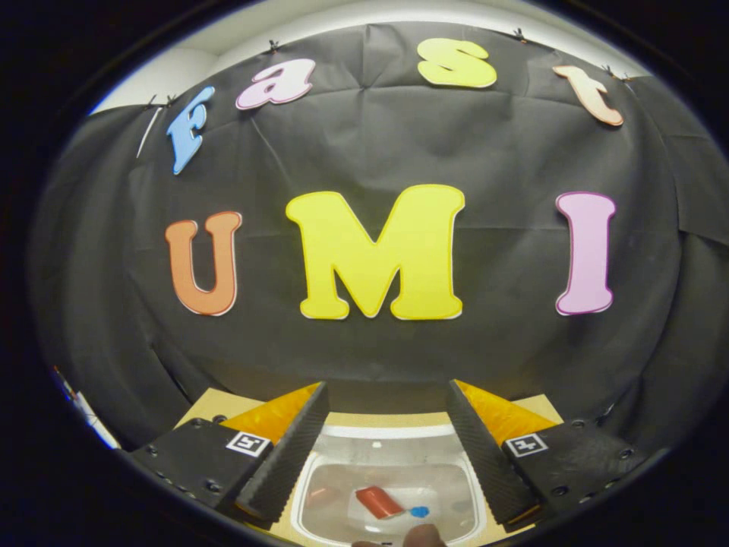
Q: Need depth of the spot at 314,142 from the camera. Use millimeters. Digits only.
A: 444
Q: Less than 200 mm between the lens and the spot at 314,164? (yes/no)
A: no
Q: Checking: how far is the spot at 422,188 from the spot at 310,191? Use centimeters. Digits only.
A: 22.2
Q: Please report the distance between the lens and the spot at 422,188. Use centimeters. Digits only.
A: 42.4
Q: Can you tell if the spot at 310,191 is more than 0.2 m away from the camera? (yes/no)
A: yes
